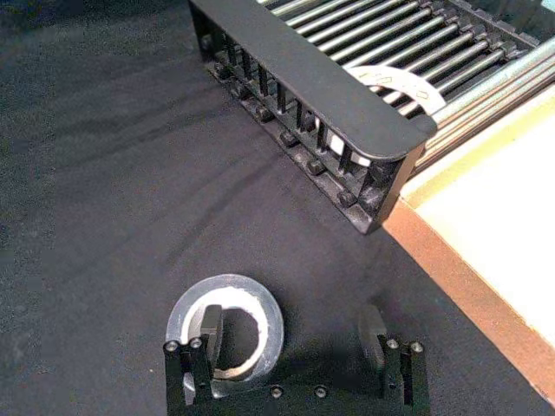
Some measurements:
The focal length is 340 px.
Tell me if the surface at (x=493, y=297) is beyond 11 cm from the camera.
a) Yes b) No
a)
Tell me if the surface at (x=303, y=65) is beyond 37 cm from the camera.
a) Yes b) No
b)
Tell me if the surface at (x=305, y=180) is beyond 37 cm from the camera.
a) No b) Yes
a)
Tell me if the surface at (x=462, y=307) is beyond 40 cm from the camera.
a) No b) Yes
a)
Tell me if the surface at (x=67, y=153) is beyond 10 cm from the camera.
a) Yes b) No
a)
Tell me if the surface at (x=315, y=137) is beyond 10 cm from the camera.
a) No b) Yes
b)
